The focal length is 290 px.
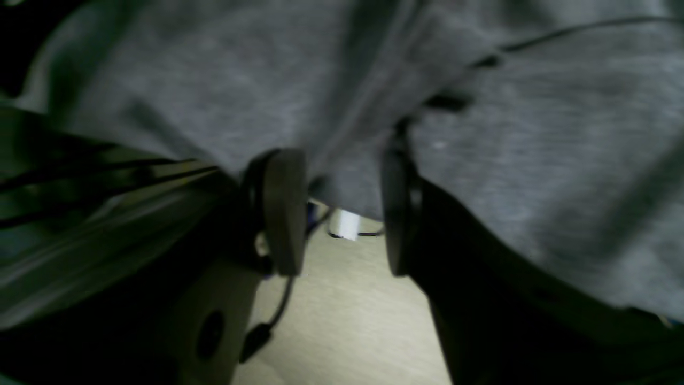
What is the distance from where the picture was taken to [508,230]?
5.06 inches

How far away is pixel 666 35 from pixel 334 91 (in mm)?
114

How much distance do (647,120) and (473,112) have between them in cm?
5.7

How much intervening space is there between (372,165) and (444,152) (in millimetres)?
32

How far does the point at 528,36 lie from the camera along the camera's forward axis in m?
0.11

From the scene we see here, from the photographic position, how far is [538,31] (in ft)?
0.34

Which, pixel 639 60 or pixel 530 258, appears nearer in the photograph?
pixel 639 60

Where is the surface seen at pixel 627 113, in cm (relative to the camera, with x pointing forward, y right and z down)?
(10.0, 9.9, -2.8)

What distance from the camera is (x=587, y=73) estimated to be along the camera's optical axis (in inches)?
3.87

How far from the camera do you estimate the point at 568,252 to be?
119 mm

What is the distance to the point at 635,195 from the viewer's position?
10.5cm

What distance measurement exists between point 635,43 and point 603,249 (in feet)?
0.24

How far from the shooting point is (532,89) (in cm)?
10.5

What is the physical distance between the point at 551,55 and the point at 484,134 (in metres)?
0.03

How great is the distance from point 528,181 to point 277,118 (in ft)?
0.36

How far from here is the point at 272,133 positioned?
0.426ft

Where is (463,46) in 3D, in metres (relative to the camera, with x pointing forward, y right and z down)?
(0.096, 0.039, -0.048)

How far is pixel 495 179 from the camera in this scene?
121mm

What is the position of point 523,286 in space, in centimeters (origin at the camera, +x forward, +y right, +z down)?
(5.6, 3.4, 1.8)
